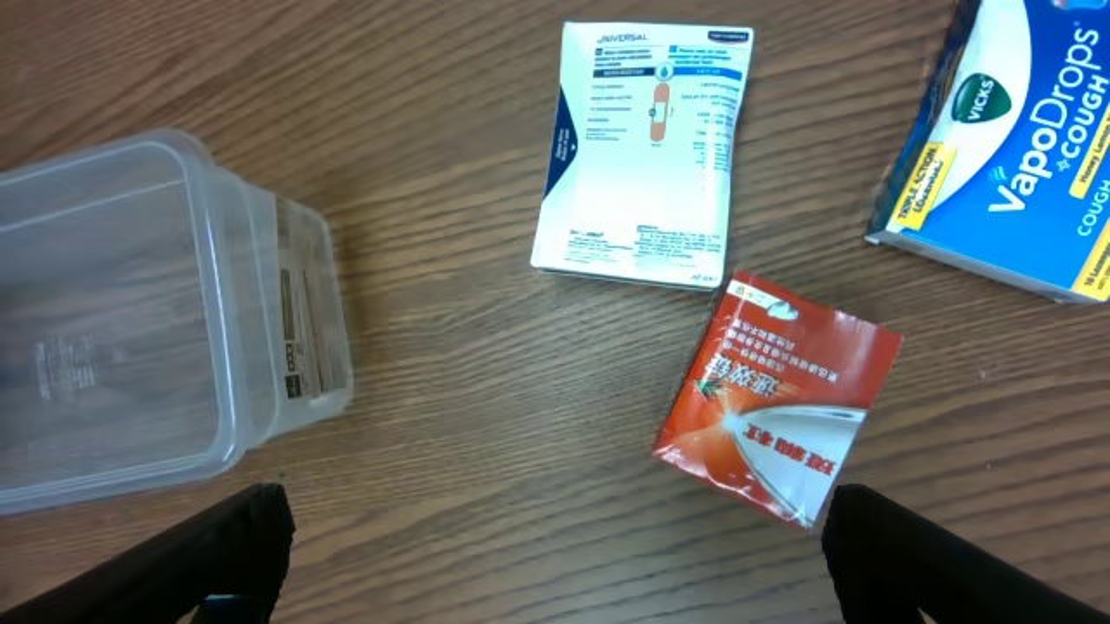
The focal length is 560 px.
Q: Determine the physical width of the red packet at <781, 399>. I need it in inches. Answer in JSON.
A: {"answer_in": 2.7}
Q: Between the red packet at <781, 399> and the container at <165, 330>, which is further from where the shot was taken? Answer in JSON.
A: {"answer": "container"}
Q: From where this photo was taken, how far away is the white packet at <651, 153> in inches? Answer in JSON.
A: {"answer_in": 9.2}
